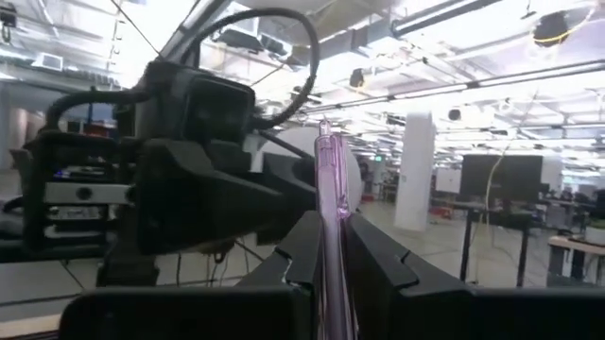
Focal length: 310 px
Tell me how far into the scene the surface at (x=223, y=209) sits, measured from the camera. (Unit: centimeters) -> about 14 cm
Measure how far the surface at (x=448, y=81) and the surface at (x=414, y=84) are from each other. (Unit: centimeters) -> about 46 cm
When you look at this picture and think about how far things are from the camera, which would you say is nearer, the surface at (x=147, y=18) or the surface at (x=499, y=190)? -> the surface at (x=499, y=190)
